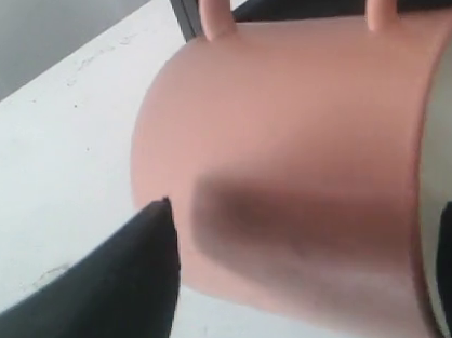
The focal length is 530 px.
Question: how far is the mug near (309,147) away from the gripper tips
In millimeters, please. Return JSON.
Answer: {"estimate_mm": 22}

